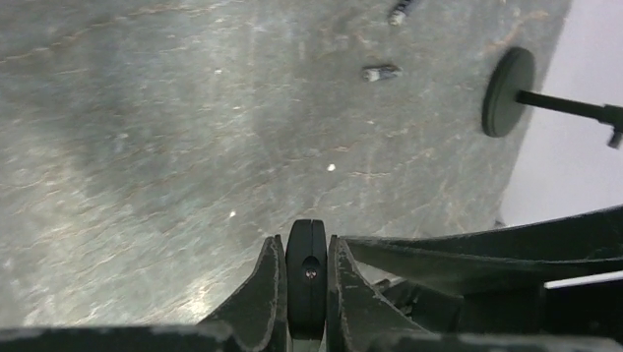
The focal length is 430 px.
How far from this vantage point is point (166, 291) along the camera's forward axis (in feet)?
0.90

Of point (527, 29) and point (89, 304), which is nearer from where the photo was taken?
point (89, 304)

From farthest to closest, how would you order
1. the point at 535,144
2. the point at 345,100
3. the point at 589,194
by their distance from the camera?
the point at 535,144 → the point at 589,194 → the point at 345,100

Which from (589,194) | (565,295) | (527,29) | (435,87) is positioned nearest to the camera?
(565,295)

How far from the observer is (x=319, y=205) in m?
0.36

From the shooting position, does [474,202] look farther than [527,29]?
Yes

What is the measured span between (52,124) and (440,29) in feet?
1.09

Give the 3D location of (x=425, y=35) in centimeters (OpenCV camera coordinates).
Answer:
(10.2, -12.5, 38.2)

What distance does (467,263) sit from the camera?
17.7cm

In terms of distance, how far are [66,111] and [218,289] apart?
0.16 metres

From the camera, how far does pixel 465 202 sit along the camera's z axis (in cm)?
59.3

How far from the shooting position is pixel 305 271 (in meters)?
0.12

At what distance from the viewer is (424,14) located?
37.0 cm

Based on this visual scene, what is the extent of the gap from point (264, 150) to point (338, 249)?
0.17 meters

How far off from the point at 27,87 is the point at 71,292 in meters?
0.11

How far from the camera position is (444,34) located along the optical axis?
15.86 inches

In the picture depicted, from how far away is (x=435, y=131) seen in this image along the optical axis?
1.499 ft

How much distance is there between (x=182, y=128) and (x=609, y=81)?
68.1 cm

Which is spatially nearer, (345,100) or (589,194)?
(345,100)

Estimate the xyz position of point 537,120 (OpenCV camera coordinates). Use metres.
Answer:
(0.387, -0.095, 0.721)

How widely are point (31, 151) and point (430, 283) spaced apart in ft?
0.64

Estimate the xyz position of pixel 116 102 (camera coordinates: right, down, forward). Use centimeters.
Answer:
(-9.6, -3.6, 21.1)

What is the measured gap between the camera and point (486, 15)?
0.45 meters
